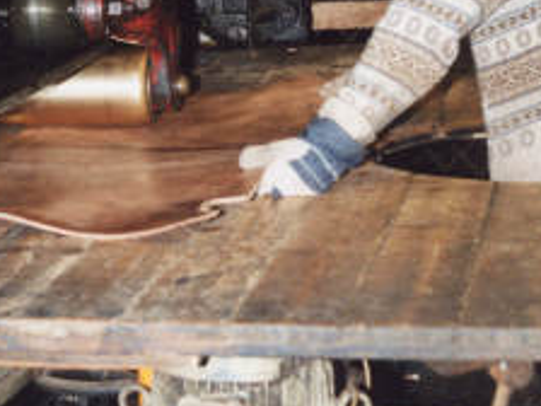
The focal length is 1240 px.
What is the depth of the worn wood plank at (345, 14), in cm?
435.9
